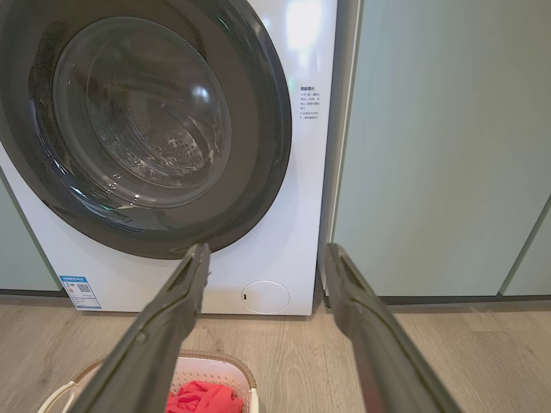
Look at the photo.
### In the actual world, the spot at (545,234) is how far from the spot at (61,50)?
96.5 centimeters

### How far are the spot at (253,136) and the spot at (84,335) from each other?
Around 65.6 centimeters, point to point.

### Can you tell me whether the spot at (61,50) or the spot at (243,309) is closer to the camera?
It's the spot at (61,50).

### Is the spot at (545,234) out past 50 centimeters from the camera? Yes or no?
yes

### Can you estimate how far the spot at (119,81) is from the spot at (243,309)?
Around 54.2 centimeters.

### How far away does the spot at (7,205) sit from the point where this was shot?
Estimated at 54.9 centimeters.

